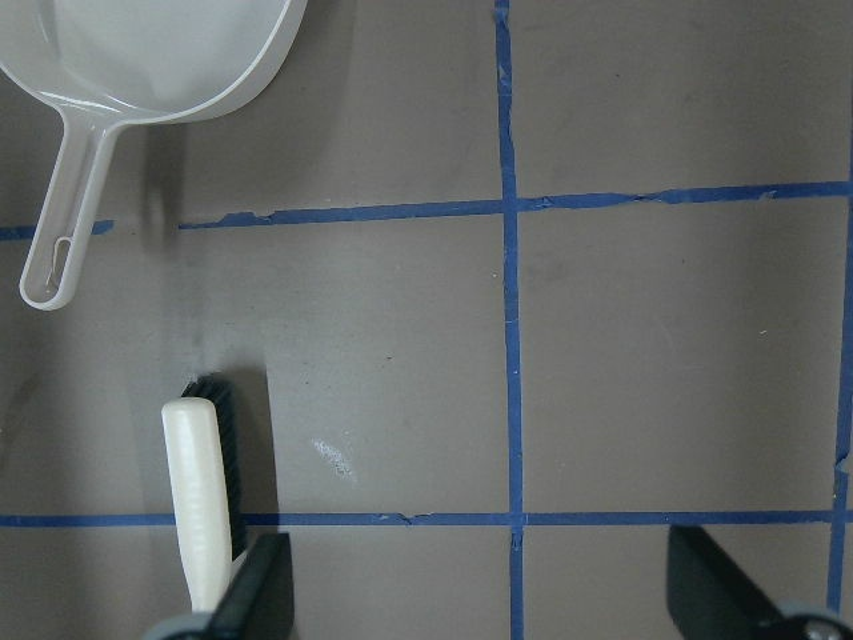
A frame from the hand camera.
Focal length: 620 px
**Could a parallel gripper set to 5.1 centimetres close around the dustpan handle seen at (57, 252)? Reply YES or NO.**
YES

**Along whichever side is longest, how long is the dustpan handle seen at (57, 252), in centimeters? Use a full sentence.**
Lengthwise, the dustpan handle seen at (57, 252) comes in at around 13.0 centimetres.

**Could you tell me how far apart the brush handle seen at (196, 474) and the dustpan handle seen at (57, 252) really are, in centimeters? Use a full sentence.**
From the brush handle seen at (196, 474) to the dustpan handle seen at (57, 252) it is 17.6 centimetres.

